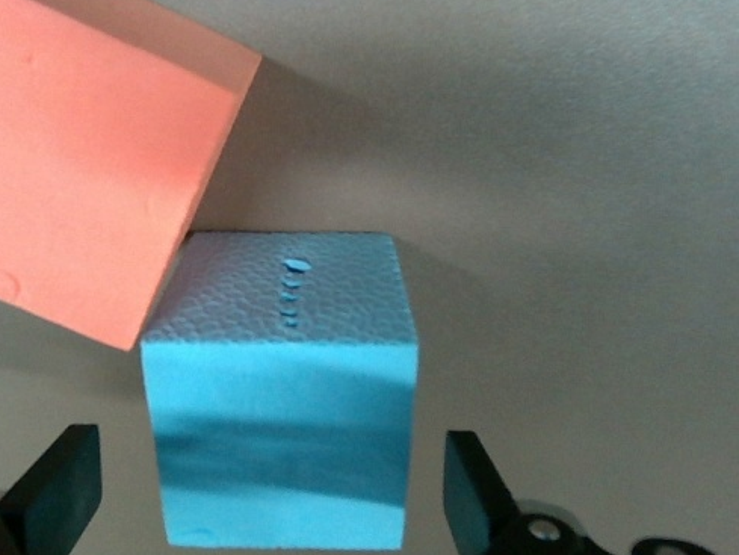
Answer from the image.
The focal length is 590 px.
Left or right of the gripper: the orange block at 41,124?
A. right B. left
B
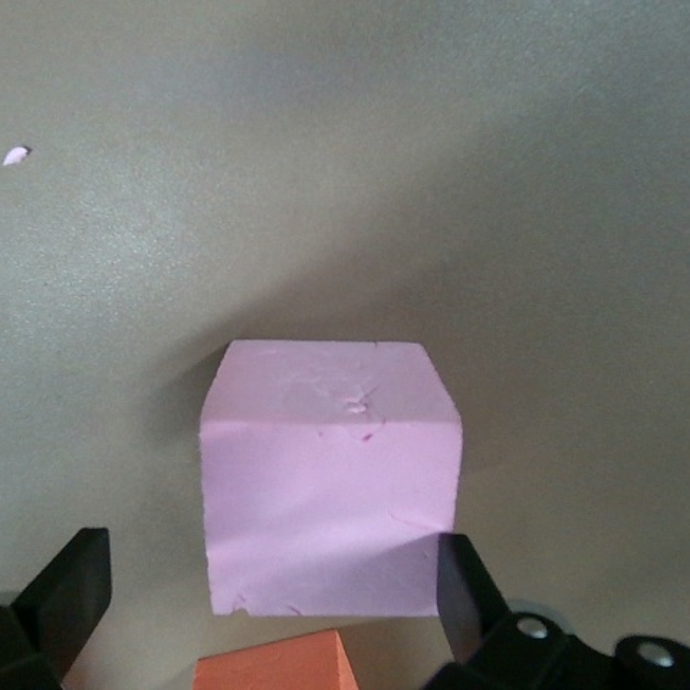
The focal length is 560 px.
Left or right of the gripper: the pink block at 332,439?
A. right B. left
A
